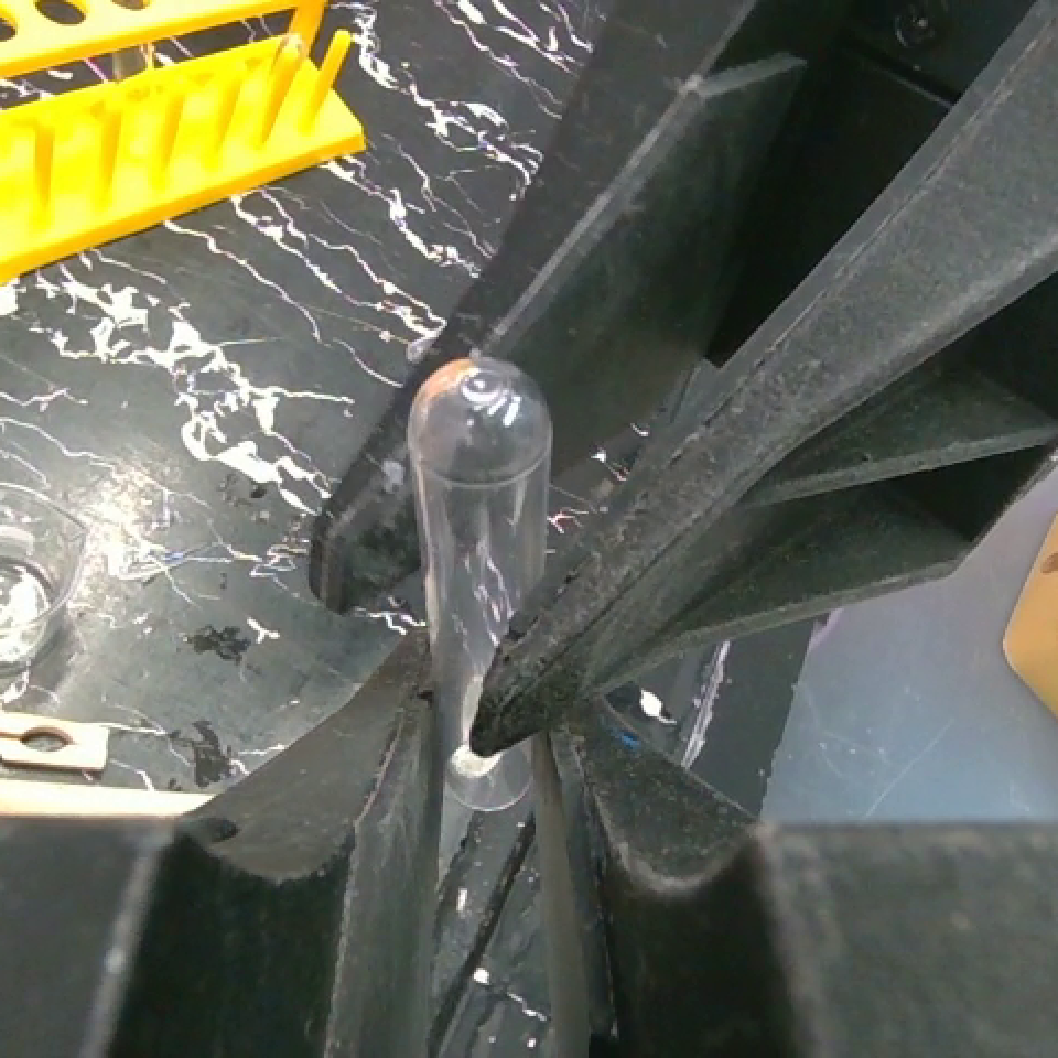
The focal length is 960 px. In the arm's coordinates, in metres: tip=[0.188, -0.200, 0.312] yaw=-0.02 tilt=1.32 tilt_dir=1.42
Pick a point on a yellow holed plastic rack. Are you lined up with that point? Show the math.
Yellow holed plastic rack: pixel (40, 177)
Where the gripper would land, going straight down: (485, 651)
Error right in the image ≈ -0.099 m
Error up in the image ≈ 0.273 m
Image right, in the arm's axes = (cos(yaw), sin(yaw)) = (cos(-0.02), sin(-0.02)) = (1.000, -0.020)
Image up, in the arm's axes = (-sin(yaw), cos(yaw)) = (0.020, 1.000)
Move = error right × image right + error up × image up = -0.099 × (1.000, -0.020) + 0.273 × (0.020, 1.000) = (-0.094, 0.275) m
Target = tip + move = (0.188, -0.200) + (-0.094, 0.275) = (0.094, 0.075) m
Distance to move = √((-0.094)² + 0.275²) = 0.291 m
Lined up (within 0.02 m)? 0.291 ≥ 0.02, so no
